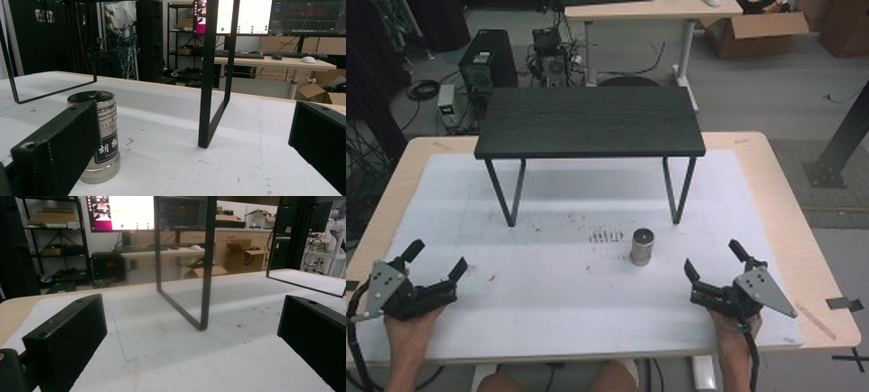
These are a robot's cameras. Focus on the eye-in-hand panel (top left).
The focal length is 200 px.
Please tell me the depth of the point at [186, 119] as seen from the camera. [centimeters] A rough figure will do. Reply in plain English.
The point at [186, 119] lies at roughly 32 centimeters from the camera.
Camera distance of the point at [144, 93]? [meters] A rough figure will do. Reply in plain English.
The distance between the lens and the point at [144, 93] is 0.45 meters.
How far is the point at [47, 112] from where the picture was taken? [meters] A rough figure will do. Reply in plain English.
The point at [47, 112] appears at a camera distance of 0.34 meters.
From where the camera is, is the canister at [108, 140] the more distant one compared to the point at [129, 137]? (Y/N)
N.
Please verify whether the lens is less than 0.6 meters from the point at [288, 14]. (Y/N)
N.
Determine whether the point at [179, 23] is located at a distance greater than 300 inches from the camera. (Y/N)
N.
